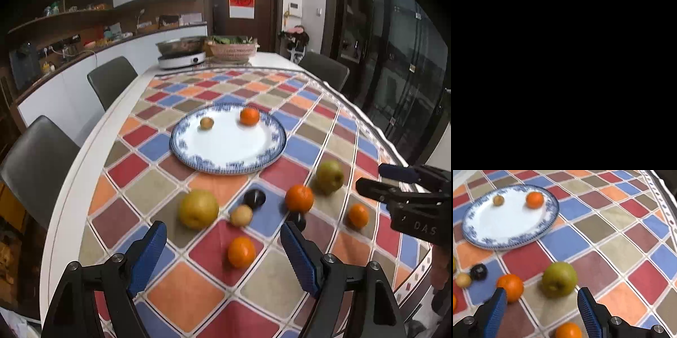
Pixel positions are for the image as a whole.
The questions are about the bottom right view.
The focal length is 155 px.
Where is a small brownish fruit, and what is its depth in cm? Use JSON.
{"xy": [498, 200], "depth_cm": 34.4}
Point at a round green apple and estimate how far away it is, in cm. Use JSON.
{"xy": [559, 279], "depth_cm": 18.7}
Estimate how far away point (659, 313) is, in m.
0.18
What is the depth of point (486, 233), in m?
0.30
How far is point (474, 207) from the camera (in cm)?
34.9
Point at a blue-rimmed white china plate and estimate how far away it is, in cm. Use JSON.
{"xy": [499, 228], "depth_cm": 30.5}
